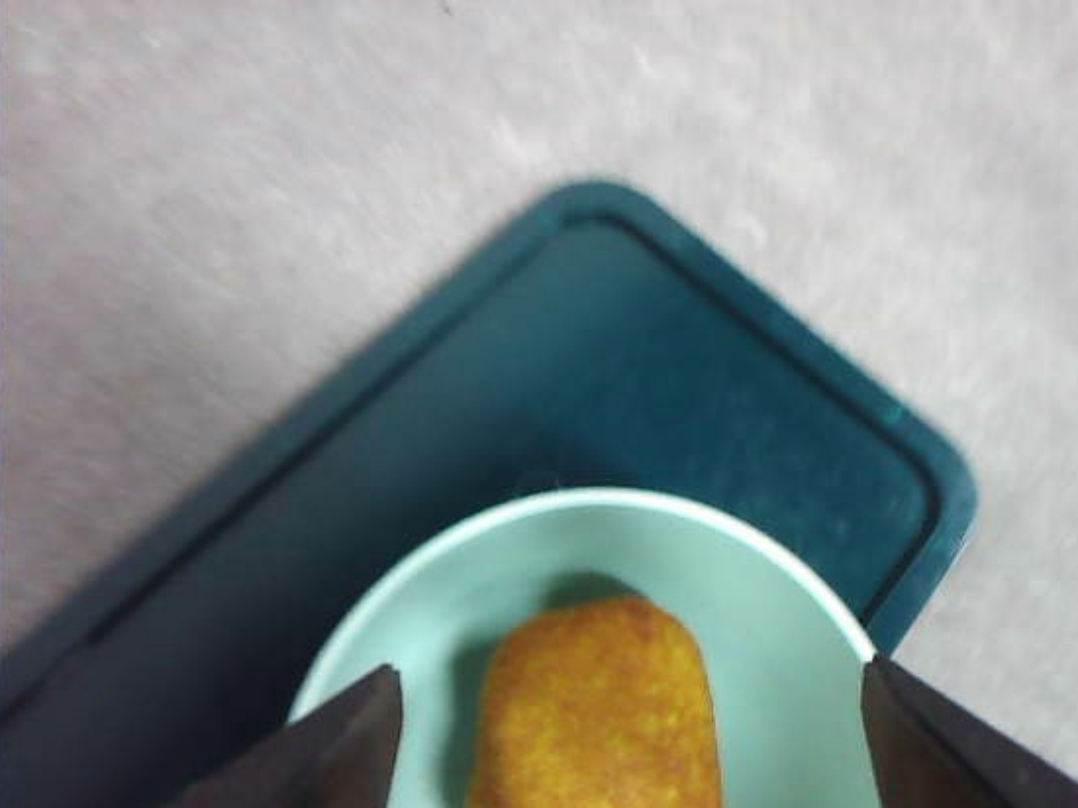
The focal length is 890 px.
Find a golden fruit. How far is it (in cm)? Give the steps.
Pixel: (596, 767)
Edge pixels: (473, 767), (720, 767)
Size in pixels = 720 - 473 = 247 px
True size ≈ 5.4 cm
Distance = focal length * true size / size in pixels = 890 * 5.4 / 247 = 19.5 cm
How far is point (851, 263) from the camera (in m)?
0.294
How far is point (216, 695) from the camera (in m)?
0.211
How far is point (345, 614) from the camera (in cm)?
22.3
